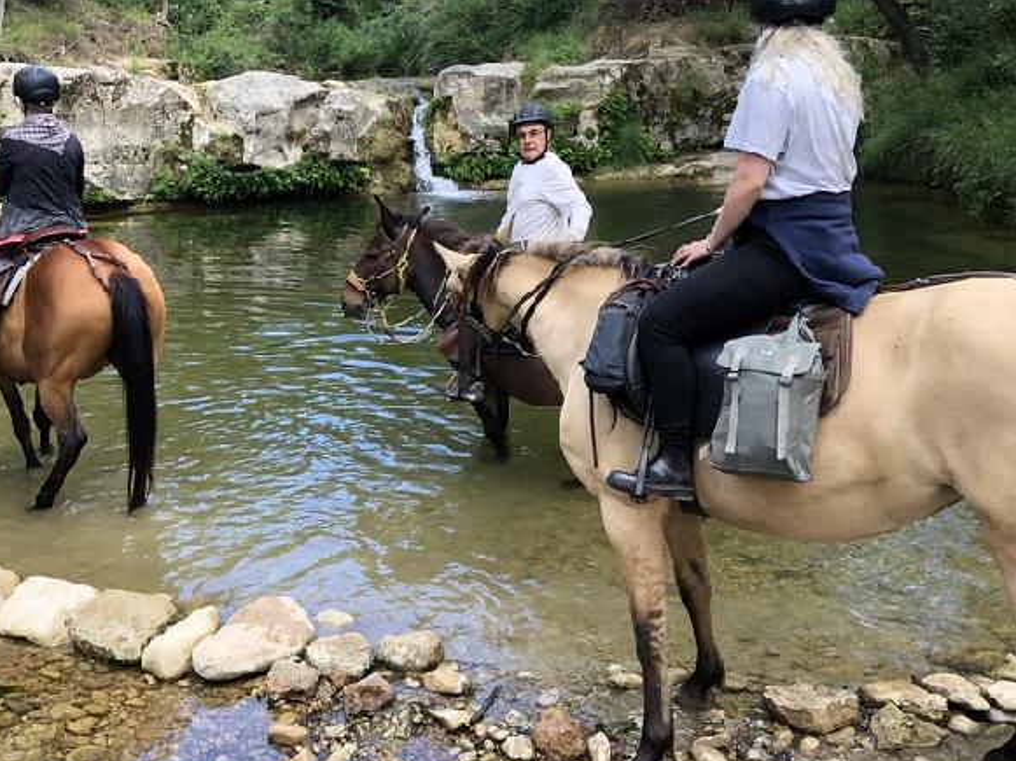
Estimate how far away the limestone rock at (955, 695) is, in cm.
399.0
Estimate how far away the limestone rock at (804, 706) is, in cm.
386.1
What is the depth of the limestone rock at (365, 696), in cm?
412.9
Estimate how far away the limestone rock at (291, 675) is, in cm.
424.2
